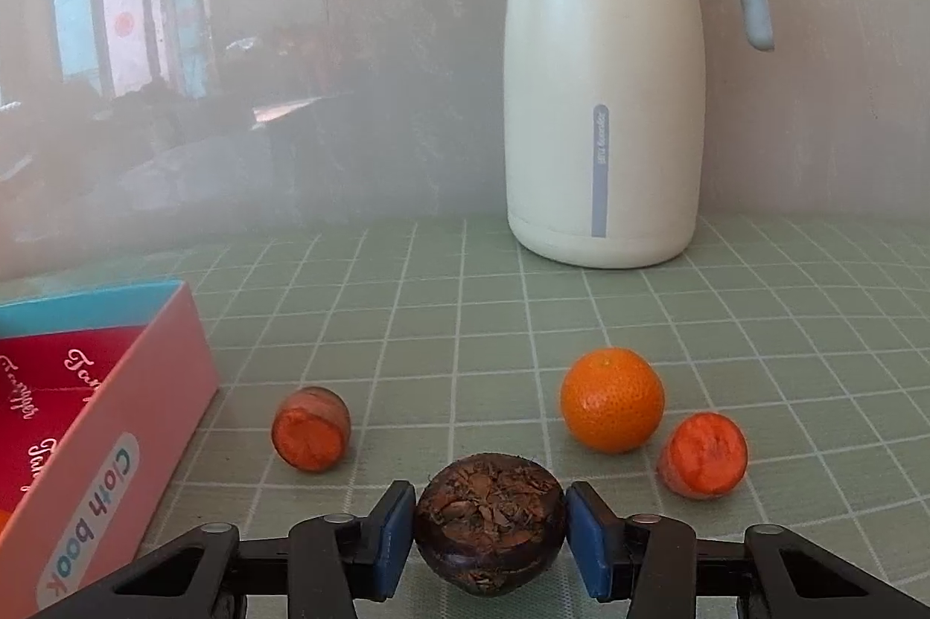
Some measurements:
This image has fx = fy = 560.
what depth is the dark brown fruit at (x=490, y=520) at
Roughly is fine.
Approx. 13 centimetres
From this photo, how wide is the orange fruit at (x=610, y=399)? Roughly is fine.
Approx. 4 centimetres
what depth is the orange fruit at (x=610, y=399) at
Roughly is fine.
Approx. 19 centimetres
From where this photo was taken, how far away is the box at (x=59, y=412)? Roughly is fine.
Approx. 23 centimetres
